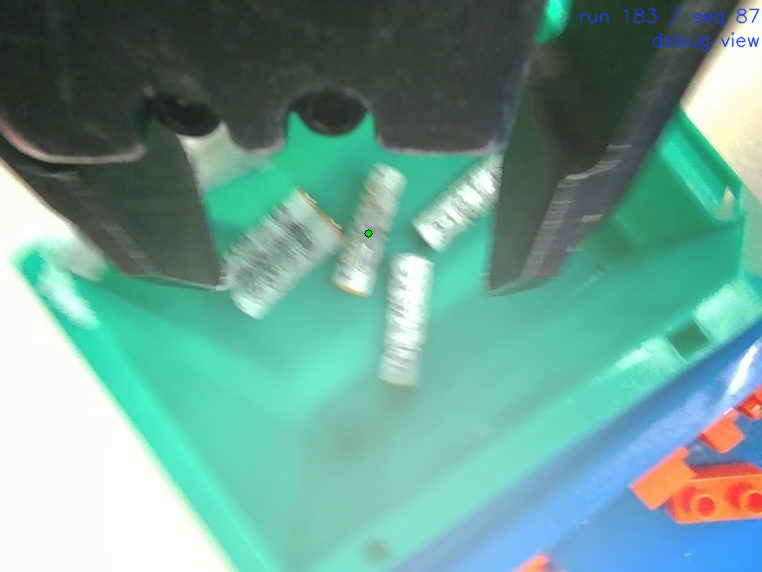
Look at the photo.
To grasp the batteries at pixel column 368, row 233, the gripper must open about 0.014 m.
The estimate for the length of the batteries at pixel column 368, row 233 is 0.048 m.
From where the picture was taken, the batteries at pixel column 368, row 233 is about 0.169 m away.
